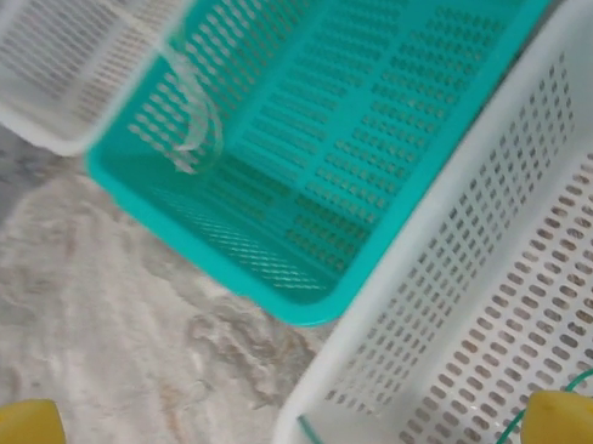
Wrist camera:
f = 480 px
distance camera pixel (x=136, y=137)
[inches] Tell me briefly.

Seen from the camera, pixel (x=136, y=137) lies at a depth of 15.8in.

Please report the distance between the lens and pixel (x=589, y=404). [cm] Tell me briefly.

The camera is separated from pixel (x=589, y=404) by 8.2cm.

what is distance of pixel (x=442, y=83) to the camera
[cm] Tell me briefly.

The z-distance from the camera to pixel (x=442, y=83) is 40.4cm.

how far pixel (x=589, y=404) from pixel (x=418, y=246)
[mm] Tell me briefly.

Pixel (x=589, y=404) and pixel (x=418, y=246) are 185mm apart.

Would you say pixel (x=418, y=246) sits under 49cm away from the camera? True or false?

True

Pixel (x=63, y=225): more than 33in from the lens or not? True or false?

False

